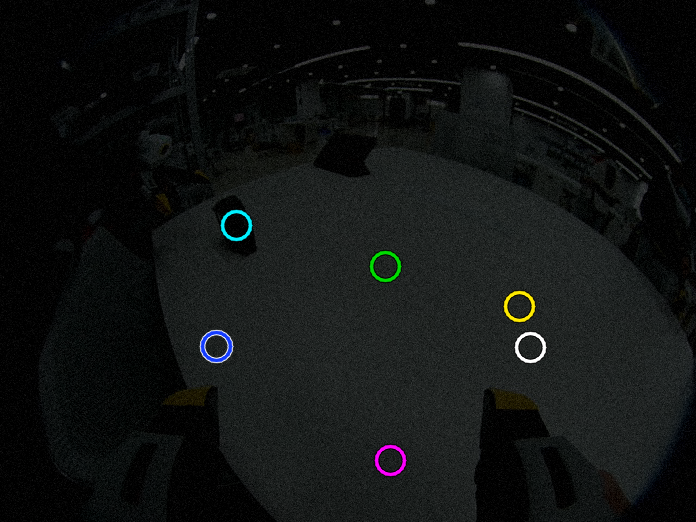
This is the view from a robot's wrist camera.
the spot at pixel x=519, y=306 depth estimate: 25.6 centimetres
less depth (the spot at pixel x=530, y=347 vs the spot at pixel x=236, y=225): the spot at pixel x=530, y=347
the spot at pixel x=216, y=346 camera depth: 22.5 centimetres
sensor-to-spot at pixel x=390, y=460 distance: 14.4 centimetres
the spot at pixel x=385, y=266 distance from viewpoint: 32.2 centimetres
